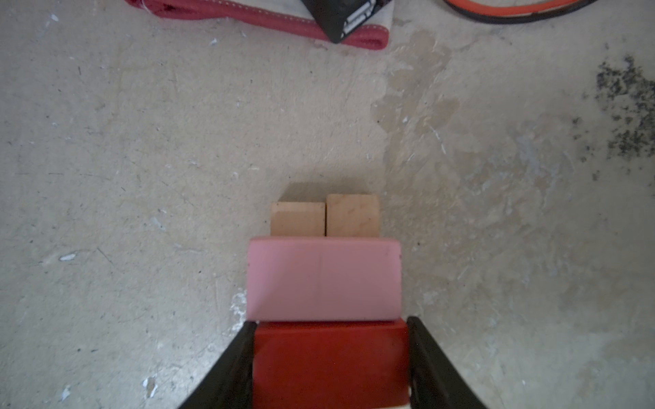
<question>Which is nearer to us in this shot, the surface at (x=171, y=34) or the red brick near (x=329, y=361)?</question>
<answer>the red brick near (x=329, y=361)</answer>
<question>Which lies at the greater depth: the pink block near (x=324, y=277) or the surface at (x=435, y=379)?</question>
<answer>the pink block near (x=324, y=277)</answer>
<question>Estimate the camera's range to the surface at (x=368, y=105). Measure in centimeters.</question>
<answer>roughly 12.4 cm</answer>
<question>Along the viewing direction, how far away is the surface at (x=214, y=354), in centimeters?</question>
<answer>roughly 11.3 cm</answer>
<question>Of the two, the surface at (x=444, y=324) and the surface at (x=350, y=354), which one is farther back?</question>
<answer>the surface at (x=444, y=324)</answer>
